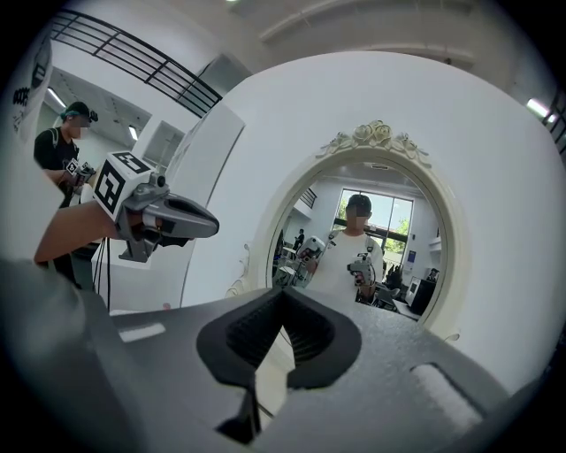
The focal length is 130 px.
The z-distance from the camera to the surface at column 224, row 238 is 0.572m.
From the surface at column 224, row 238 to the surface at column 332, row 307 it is 0.582m.
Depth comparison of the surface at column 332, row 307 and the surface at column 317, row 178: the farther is the surface at column 317, row 178.
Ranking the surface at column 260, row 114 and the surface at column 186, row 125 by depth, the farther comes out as the surface at column 186, row 125.
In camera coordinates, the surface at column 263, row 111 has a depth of 0.700m.
